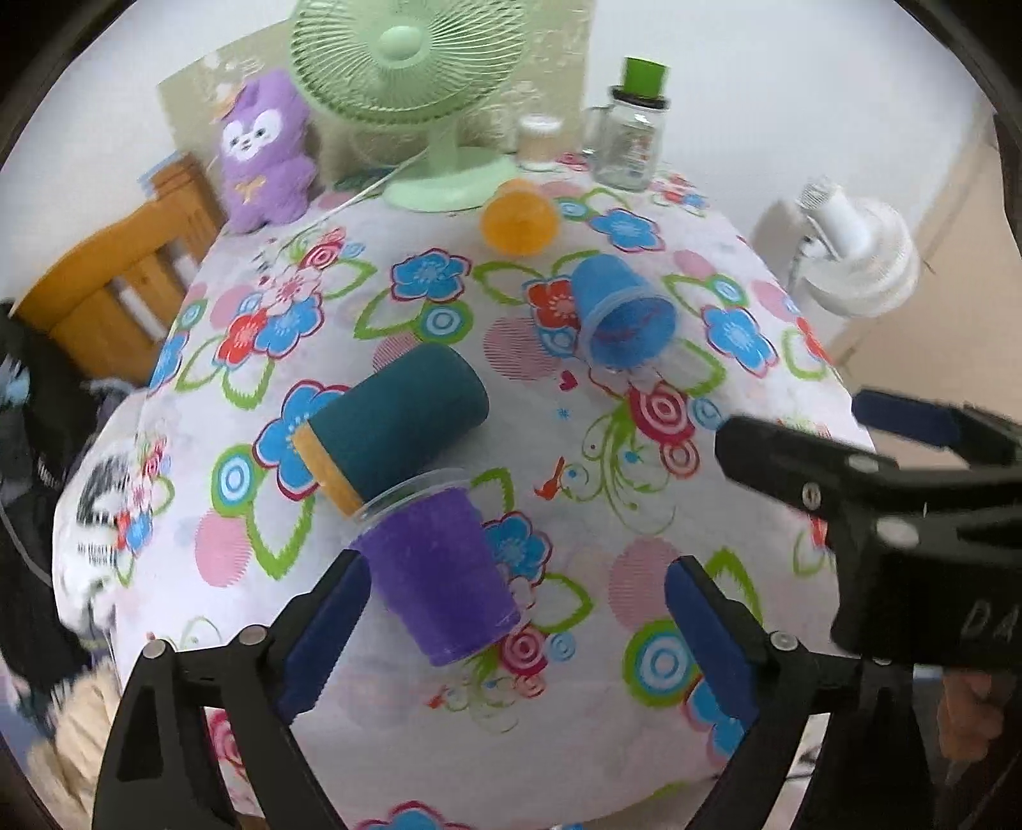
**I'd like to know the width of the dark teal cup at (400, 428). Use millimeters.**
About 62 mm, judging by the image.

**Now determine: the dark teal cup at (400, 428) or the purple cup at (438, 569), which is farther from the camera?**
I think the dark teal cup.

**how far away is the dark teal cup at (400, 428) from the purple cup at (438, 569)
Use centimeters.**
That's roughly 8.0 cm.

